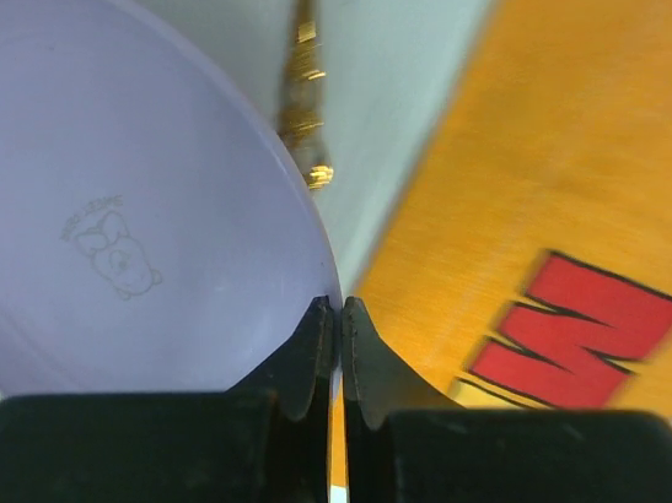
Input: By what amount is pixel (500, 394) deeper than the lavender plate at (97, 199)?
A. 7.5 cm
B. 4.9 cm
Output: B.
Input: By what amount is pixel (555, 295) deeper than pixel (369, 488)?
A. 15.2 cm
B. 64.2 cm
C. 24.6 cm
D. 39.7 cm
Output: A.
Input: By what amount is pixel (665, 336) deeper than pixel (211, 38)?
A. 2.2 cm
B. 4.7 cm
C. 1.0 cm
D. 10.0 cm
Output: B.
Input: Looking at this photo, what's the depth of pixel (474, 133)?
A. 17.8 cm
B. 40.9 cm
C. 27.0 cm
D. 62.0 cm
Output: A.
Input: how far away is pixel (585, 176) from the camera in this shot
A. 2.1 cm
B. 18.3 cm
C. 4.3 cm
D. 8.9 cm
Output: B.
